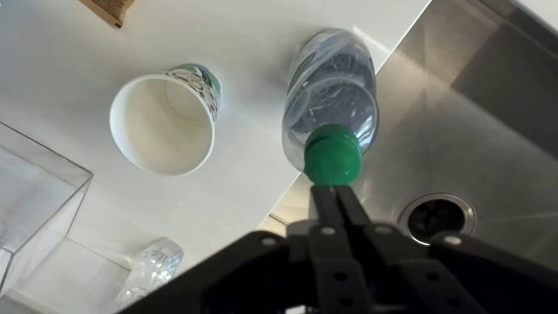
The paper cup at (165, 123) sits 41.7 centimetres from the camera.
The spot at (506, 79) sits 58.8 centimetres from the camera.
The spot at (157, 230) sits 52.2 centimetres from the camera.
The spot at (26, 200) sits 42.4 centimetres from the camera.
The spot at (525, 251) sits 72.2 centimetres from the camera.
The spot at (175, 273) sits 54.5 centimetres from the camera.
